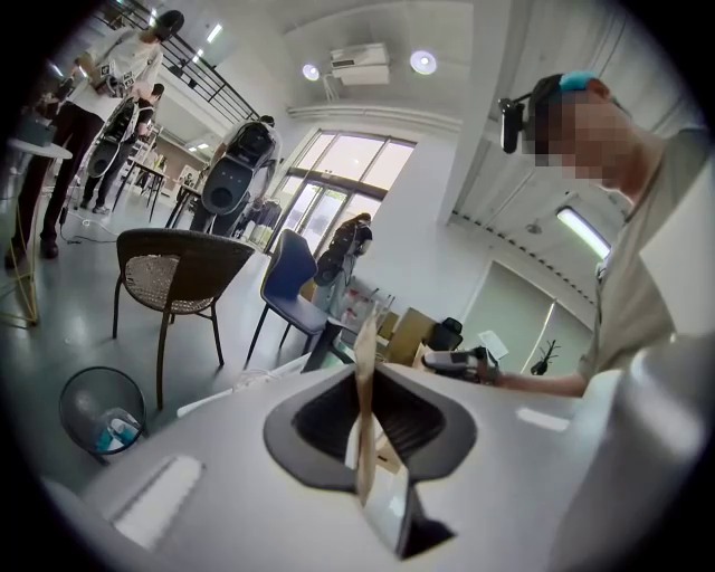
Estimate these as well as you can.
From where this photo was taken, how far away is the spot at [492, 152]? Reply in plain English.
Estimated at 1.23 metres.
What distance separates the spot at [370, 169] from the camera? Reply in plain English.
Roughly 3.56 metres.
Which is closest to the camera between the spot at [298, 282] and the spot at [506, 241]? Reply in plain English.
Going with the spot at [298, 282].
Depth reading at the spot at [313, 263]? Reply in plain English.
Close to 1.20 metres.
